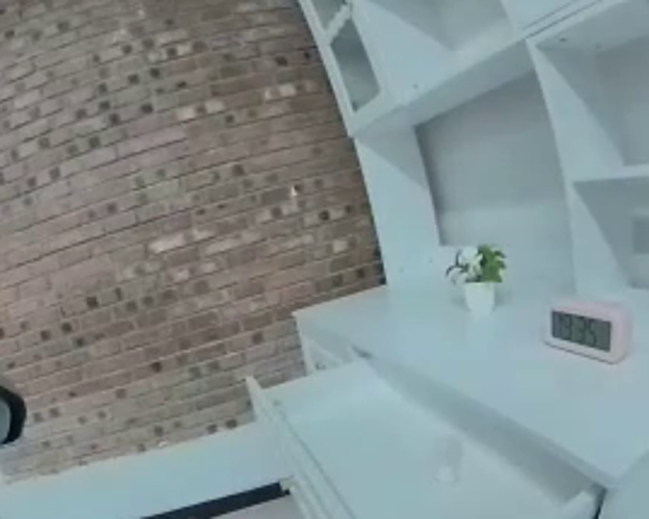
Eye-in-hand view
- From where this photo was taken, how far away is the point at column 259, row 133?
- 131.3 centimeters
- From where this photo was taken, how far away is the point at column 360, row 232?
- 146.7 centimeters
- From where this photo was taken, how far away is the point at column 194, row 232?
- 121.5 centimeters
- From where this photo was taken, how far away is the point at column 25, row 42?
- 97.2 centimeters
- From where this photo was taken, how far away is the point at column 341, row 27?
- 112.3 centimeters
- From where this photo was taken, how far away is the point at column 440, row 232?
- 144.6 centimeters
